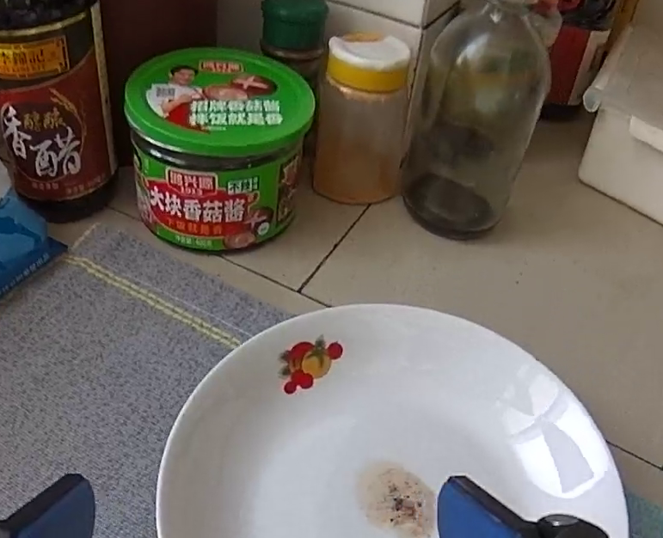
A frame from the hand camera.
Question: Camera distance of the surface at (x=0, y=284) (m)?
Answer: 0.301 m

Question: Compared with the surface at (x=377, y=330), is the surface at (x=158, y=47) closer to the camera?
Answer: no

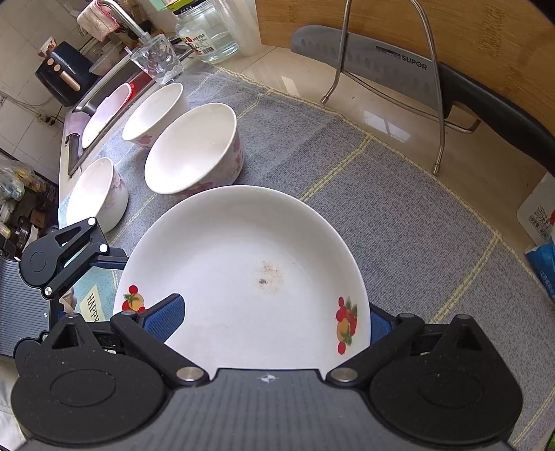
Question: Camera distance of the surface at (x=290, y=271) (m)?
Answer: 0.154 m

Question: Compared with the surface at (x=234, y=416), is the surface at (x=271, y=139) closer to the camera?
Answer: no

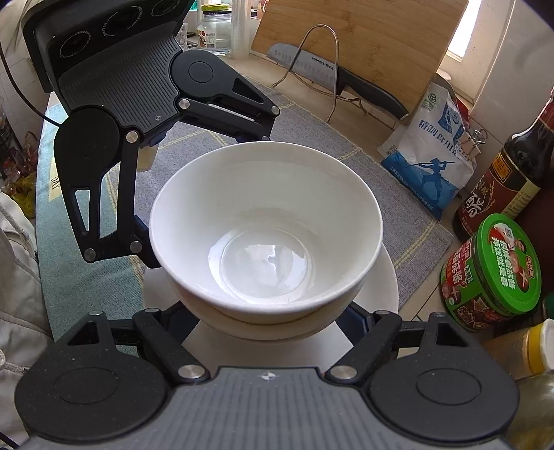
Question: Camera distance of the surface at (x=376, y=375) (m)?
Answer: 0.052 m

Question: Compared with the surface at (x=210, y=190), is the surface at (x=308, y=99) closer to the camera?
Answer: no

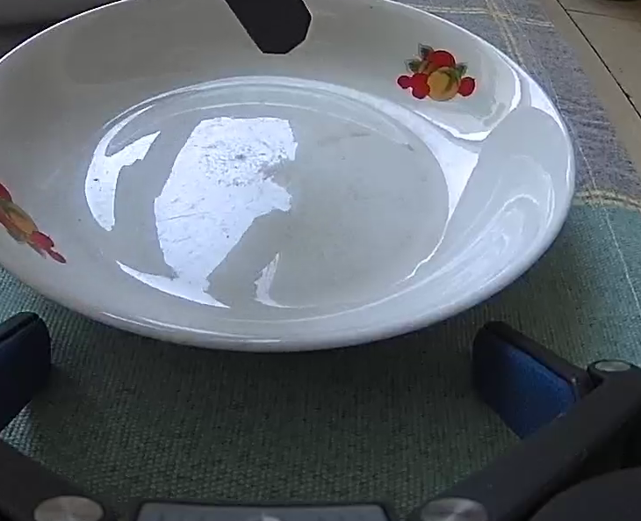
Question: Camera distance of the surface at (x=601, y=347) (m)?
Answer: 0.164 m

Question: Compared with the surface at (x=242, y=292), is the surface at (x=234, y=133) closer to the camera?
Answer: no

